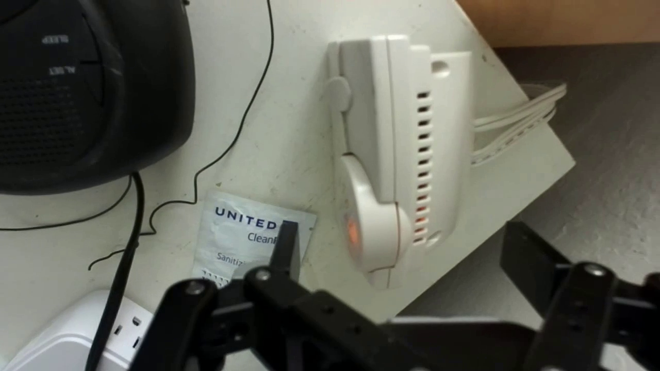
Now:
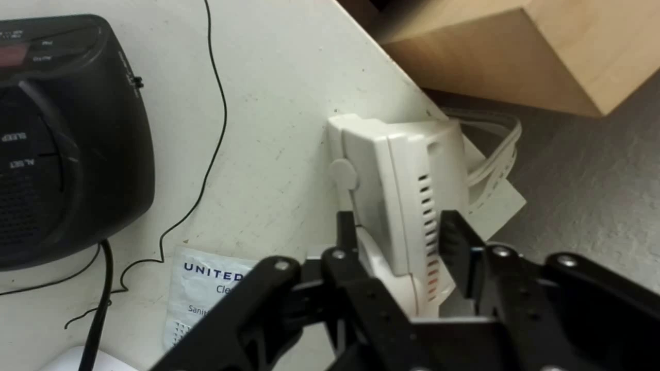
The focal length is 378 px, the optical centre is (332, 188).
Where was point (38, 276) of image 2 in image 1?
[63, 212]
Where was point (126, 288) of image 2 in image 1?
[154, 231]
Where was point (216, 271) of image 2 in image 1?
[249, 217]
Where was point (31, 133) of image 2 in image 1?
[73, 36]
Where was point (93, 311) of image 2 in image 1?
[119, 253]
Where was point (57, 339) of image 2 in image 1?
[79, 282]
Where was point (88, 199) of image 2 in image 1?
[129, 119]
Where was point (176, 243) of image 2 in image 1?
[208, 186]
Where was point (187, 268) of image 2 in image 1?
[219, 213]
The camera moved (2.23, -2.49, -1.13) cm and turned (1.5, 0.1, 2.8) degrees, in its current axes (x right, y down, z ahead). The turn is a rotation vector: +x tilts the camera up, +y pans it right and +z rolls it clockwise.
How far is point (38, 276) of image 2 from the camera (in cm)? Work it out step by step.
Match in image 1: (63, 212)
Lens distortion: small
With the camera's turn undone = (63, 212) rotated by (-1.5, -0.1, -2.8) degrees = (63, 235)
Disparity in y = 235 - 276 = -41 px
Pixels from centre = 235 - 188 = 47 px
Depth = (focal length * move down - pixels from centre * move ahead) / disparity = (378 * (-2.49) - 47 * (-1.13)) / (-41) = (-941.22 - (-53.11)) / (-41) = -888.11 / (-41) = 21.7 cm
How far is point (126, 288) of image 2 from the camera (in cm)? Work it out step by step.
Match in image 1: (154, 231)
Lens distortion: small
With the camera's turn undone = (154, 231) rotated by (-1.5, -0.1, -2.8) degrees = (155, 250)
Disparity in y = 250 - 288 = -38 px
Pixels from centre = 250 - 188 = 62 px
Depth = (focal length * move down - pixels from centre * move ahead) / disparity = (378 * (-2.49) - 62 * (-1.13)) / (-38) = (-941.22 - (-70.06)) / (-38) = -871.16 / (-38) = 22.9 cm
